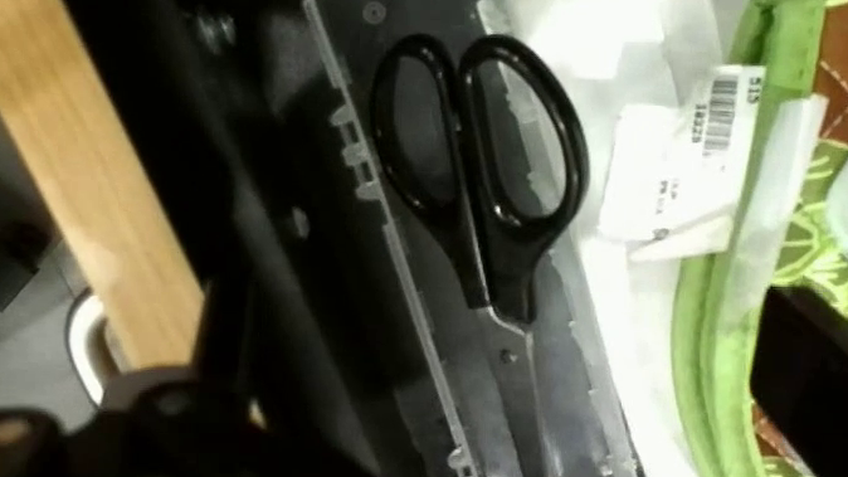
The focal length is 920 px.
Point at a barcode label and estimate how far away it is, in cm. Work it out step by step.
Location: (722, 97)
Edges: (715, 154), (726, 77)
Apparent size = √((726 - 715)² + (154 - 77)²) = 78 px
Actual size ≈ 1.6 cm
Depth = focal length · actual size / apparent size = 920 · 1.6 / 78 = 18.9 cm
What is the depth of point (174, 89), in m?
0.179
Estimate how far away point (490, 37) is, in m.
0.210
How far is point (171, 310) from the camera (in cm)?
17.2
